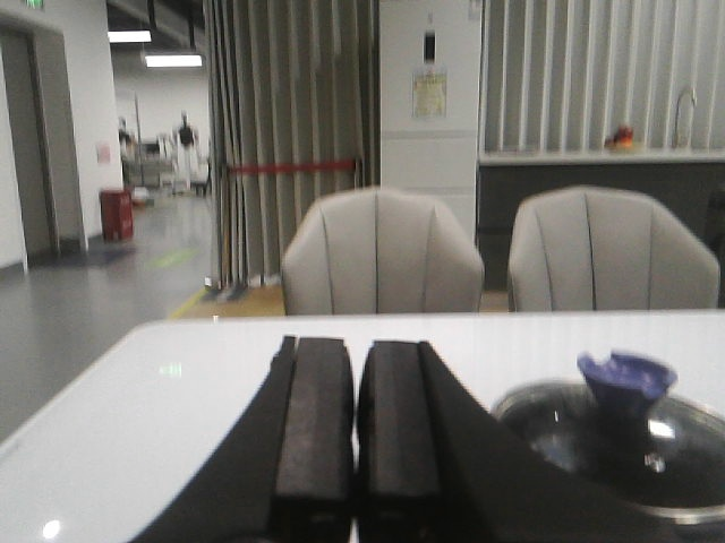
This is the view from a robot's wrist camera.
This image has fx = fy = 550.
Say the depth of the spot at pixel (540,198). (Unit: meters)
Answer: About 1.412 meters.
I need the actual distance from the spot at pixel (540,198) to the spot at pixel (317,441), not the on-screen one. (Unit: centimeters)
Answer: About 141.4 centimeters.
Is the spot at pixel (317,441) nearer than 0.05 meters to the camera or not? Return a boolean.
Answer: False
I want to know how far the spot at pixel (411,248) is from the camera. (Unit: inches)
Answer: About 54.8 inches.
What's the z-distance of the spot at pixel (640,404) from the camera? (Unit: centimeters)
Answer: About 35.0 centimeters.
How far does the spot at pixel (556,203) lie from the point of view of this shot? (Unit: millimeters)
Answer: About 1392 millimeters.
